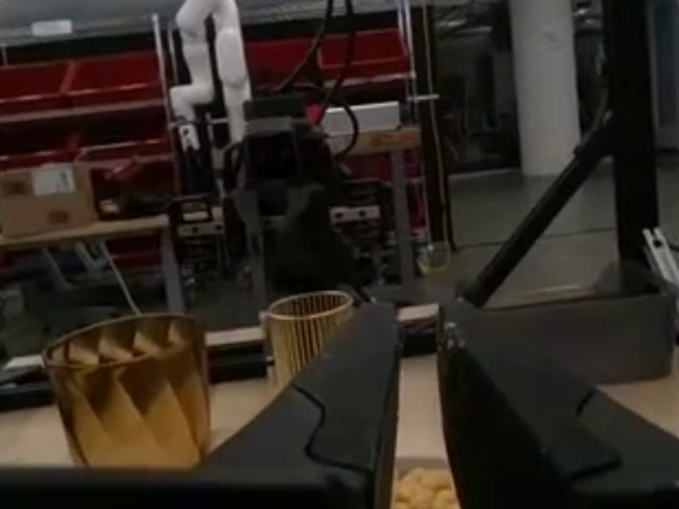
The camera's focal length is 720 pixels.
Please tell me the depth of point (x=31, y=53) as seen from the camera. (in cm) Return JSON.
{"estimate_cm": 438.2}
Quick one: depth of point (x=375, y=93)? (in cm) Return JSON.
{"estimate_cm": 422.0}
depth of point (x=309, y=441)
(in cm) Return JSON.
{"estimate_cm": 6.4}
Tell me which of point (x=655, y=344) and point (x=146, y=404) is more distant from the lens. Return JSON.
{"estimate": "point (x=655, y=344)"}
